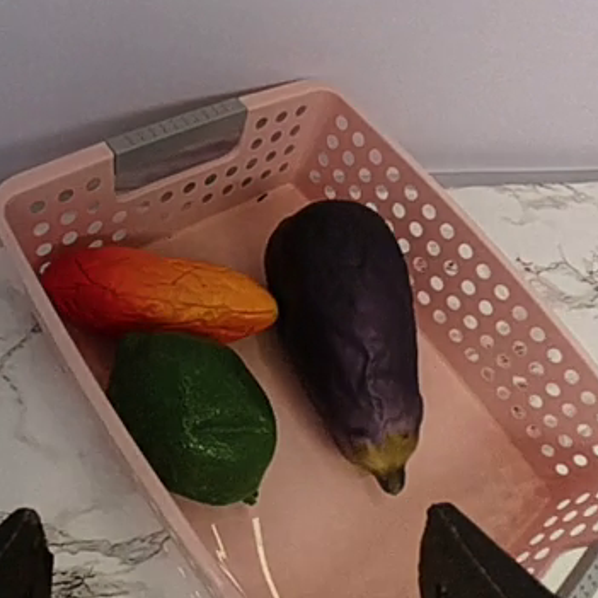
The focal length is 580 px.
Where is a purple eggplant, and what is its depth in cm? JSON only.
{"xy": [346, 316], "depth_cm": 26.0}
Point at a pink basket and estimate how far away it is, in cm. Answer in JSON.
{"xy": [534, 384], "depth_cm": 27.7}
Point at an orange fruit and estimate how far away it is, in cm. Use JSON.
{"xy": [155, 293], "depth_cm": 25.5}
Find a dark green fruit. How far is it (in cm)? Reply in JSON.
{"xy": [191, 414], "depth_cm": 21.9}
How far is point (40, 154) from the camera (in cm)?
32.9
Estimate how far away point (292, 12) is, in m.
0.298
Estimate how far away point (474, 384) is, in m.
0.313
